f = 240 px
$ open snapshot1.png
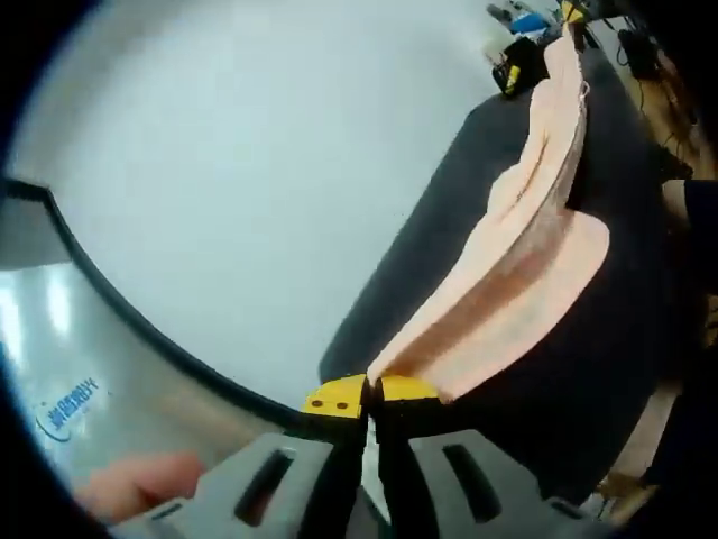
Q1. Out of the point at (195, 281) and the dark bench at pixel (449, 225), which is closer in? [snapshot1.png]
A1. The dark bench at pixel (449, 225).

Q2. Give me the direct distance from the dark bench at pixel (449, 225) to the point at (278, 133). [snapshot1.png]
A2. Estimated: 55.7 centimeters.

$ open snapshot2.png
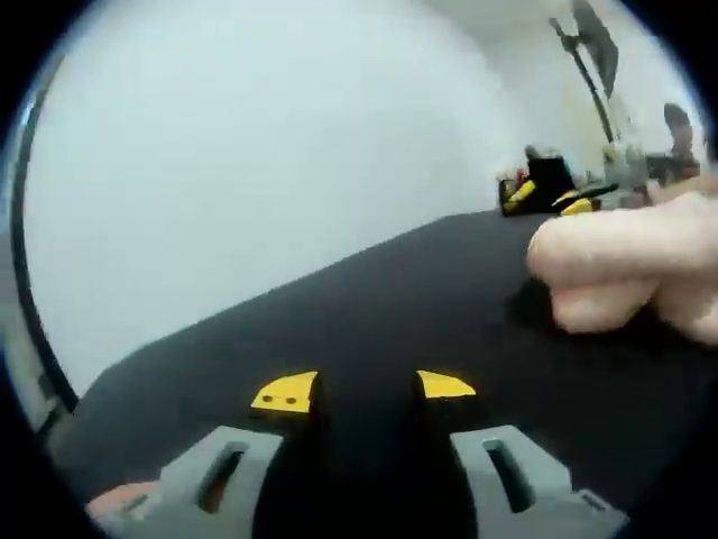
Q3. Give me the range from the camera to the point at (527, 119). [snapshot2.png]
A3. That's 146.6 centimeters.

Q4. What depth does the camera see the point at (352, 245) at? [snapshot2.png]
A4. It's 59.9 centimeters away.

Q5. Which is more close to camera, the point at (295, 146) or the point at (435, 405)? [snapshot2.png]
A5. The point at (435, 405), I think.

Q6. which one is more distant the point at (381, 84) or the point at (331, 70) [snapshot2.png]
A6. The point at (381, 84) is more distant.

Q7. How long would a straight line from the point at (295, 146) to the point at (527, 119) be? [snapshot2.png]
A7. Best guess: 221.7 centimeters.

